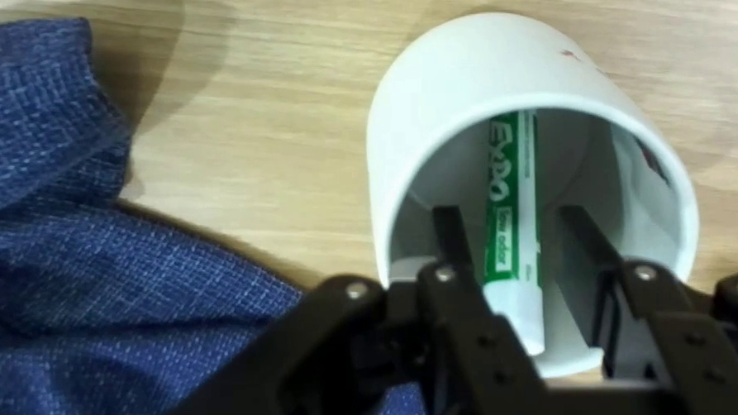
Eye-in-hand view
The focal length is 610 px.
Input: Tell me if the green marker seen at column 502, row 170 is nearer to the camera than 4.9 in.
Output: no
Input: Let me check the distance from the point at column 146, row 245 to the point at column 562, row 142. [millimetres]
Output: My estimate is 187 mm.
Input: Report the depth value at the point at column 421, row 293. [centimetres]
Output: Its depth is about 12.2 cm.
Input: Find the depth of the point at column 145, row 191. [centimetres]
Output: It's roughly 27.5 cm from the lens.
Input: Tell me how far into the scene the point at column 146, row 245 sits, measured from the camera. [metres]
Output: The depth is 0.278 m.
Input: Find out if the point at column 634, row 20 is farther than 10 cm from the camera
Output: yes
